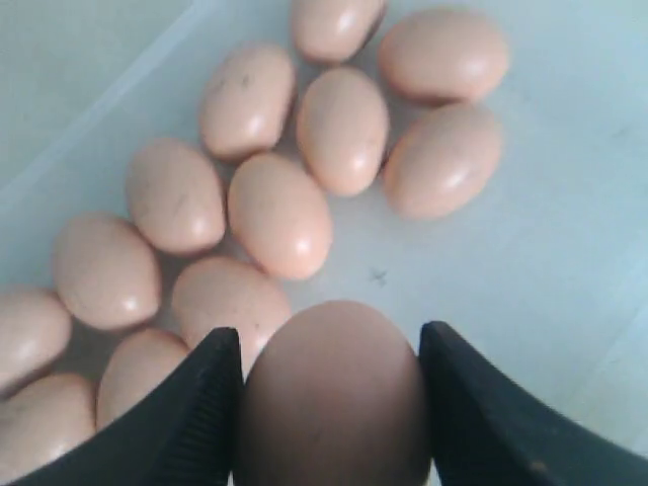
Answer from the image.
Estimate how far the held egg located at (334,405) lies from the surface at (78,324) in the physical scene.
about 19.5 centimetres
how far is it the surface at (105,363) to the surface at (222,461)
about 16.5 centimetres
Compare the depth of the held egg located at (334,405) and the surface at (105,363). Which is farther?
the surface at (105,363)
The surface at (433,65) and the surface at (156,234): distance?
about 14.1 centimetres
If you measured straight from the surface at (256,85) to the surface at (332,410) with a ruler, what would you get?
about 16.2 centimetres
